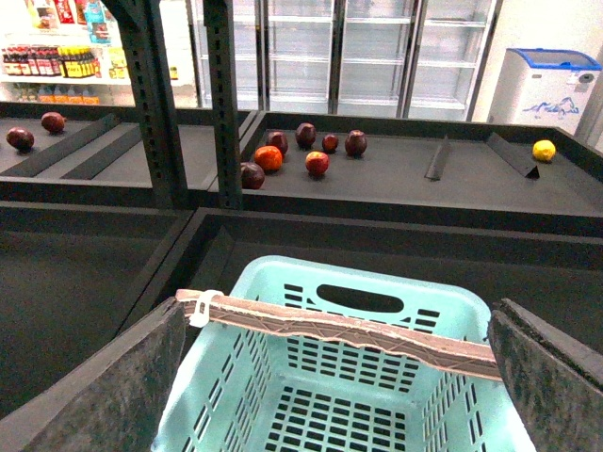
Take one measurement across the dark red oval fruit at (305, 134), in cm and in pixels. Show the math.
Physical size ≈ 9.7 cm
Endpoints: (305, 122), (305, 148)
Size in pixels = 148 - 122 = 26 px
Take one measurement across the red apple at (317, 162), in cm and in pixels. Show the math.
Physical size ≈ 8.0 cm
Endpoints: (317, 151), (317, 175)
Size in pixels = 175 - 151 = 24 px
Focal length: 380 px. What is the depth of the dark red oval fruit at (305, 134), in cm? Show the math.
Depth = focal length * physical size / size in pixels = 380 * 9.7 / 26 = 141.8 cm
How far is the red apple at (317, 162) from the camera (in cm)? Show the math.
Depth = focal length * physical size / size in pixels = 380 * 8.0 / 24 = 126.7 cm
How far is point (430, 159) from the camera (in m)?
1.342
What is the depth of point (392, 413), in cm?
50.3
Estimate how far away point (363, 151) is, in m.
1.369
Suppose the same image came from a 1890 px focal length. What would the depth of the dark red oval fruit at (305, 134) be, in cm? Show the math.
Depth = focal length * physical size / size in pixels = 1890 * 9.7 / 26 = 705.1 cm
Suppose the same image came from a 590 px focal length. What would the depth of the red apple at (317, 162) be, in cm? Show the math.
Depth = focal length * physical size / size in pixels = 590 * 8.0 / 24 = 196.7 cm
